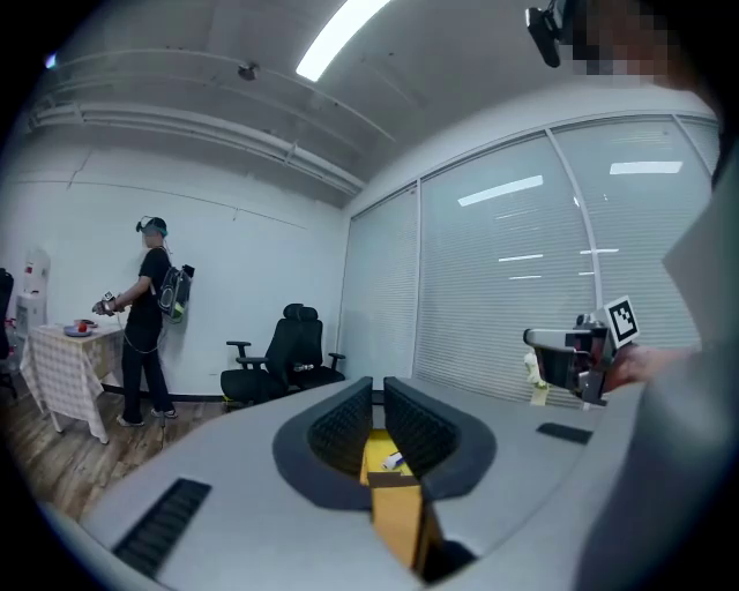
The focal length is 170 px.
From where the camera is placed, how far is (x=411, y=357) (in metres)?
1.239

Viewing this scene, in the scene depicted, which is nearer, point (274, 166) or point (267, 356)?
point (267, 356)

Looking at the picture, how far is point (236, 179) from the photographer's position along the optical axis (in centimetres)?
147.9

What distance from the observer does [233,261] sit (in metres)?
1.519

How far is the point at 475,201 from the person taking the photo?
1.019 m

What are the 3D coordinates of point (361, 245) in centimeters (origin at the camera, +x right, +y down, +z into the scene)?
(-11.6, -54.4, 191.9)

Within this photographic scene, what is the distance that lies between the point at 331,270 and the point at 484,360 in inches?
77.08

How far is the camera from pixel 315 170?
1704mm

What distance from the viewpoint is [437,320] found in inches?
45.45

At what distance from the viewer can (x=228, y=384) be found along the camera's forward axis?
3.465 ft

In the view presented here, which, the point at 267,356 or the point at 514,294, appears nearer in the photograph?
the point at 514,294

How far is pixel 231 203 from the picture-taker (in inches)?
58.01

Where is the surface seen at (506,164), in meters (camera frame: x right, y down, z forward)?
(0.909, -0.878, 0.843)

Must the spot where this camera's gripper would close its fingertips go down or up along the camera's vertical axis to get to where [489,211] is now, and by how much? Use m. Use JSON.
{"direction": "up", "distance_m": 0.583}

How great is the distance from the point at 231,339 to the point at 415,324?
5.875 feet

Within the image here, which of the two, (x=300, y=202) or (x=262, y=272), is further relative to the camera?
(x=300, y=202)

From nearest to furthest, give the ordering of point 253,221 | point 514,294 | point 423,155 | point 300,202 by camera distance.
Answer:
point 514,294 < point 423,155 < point 253,221 < point 300,202

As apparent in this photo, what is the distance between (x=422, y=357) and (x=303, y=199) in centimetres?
228.4

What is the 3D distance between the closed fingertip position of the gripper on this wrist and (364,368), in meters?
1.674

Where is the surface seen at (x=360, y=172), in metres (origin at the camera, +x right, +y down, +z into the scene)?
(-0.162, -1.709, 2.169)

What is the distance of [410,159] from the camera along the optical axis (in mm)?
1502

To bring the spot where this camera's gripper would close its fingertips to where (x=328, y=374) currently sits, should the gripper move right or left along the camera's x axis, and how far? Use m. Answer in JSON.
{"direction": "left", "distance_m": 0.480}

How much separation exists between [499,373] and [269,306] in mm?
2094

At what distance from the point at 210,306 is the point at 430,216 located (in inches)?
86.28

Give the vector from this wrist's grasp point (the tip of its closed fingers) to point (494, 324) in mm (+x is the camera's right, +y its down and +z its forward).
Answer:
(690, 127, 758)

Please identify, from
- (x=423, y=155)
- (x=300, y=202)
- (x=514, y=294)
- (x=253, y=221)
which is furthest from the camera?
(x=300, y=202)

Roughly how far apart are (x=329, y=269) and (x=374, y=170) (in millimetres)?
1412
